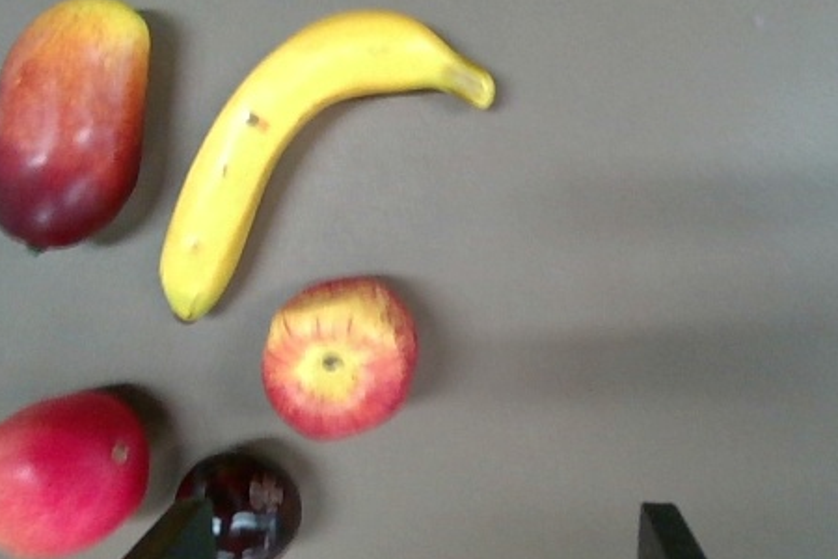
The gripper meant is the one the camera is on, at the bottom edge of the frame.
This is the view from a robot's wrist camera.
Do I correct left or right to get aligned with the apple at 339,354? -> left
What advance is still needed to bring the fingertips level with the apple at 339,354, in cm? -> 14.9
